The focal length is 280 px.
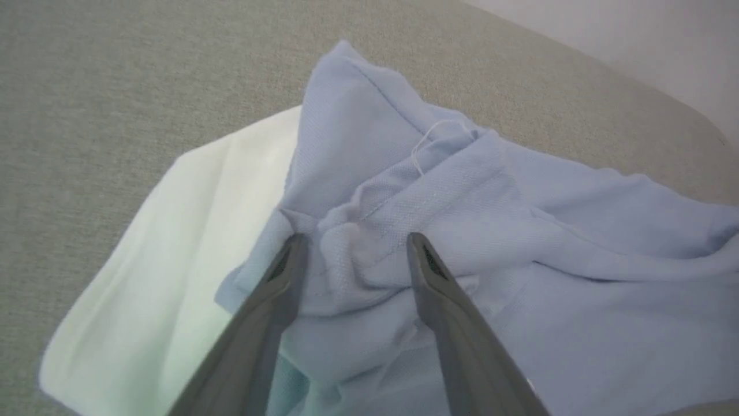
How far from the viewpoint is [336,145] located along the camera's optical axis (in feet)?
0.378

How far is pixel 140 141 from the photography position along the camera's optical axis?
14.0cm

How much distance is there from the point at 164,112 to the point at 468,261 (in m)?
0.168

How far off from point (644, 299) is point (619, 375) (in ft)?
0.172

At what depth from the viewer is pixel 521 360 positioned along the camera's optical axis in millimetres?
145

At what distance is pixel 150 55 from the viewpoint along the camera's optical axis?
160 mm

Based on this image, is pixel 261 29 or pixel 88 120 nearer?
pixel 88 120

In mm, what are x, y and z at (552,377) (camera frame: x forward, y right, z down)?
(149, 99, 94)

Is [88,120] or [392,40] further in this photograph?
[392,40]

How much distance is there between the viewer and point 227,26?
0.604 feet

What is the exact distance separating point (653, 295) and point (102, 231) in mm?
315

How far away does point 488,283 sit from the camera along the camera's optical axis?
132 mm

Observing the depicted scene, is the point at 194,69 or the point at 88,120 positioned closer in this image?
the point at 88,120

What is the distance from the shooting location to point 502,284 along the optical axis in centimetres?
13.6

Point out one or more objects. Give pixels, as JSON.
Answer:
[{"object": "loose pale thread", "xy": [414, 152]}]

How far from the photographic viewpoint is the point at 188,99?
15.5cm

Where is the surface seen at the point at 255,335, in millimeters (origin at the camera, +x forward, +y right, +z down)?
(64, -25, 30)

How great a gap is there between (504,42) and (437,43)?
0.092 m
